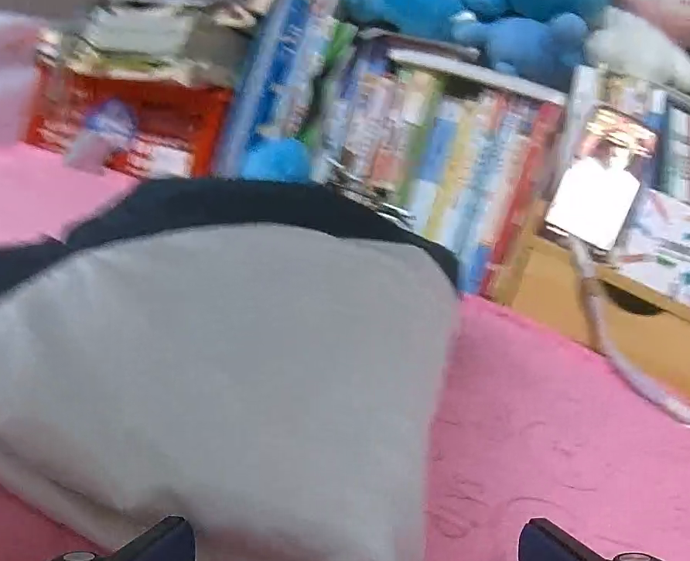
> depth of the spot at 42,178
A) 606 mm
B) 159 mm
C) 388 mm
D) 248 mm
A
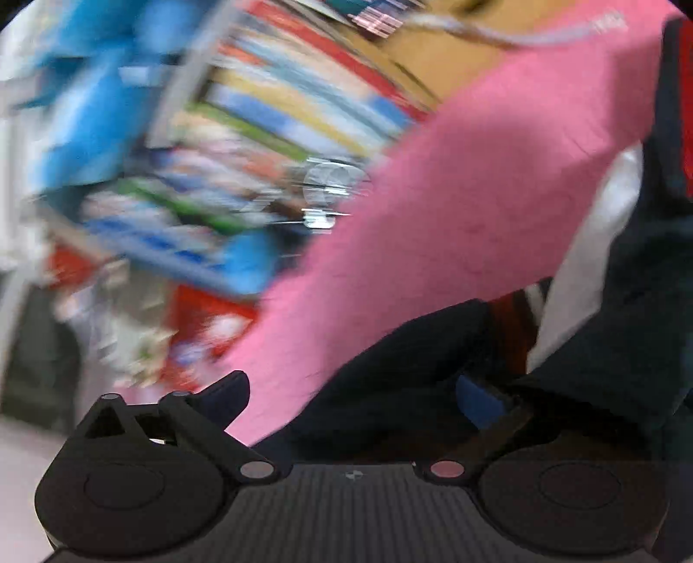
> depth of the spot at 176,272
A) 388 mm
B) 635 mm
A
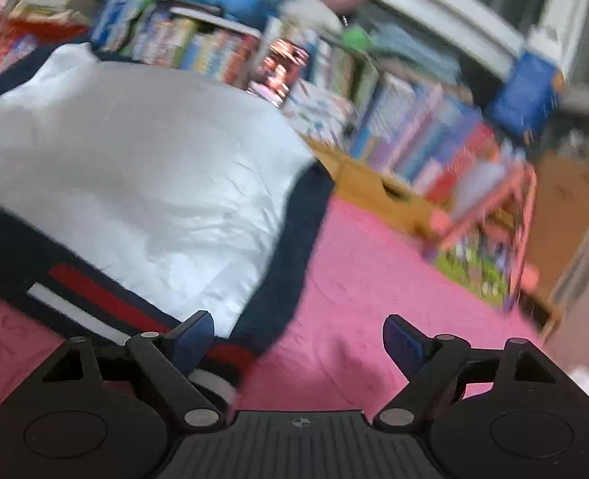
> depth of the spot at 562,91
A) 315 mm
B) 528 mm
B
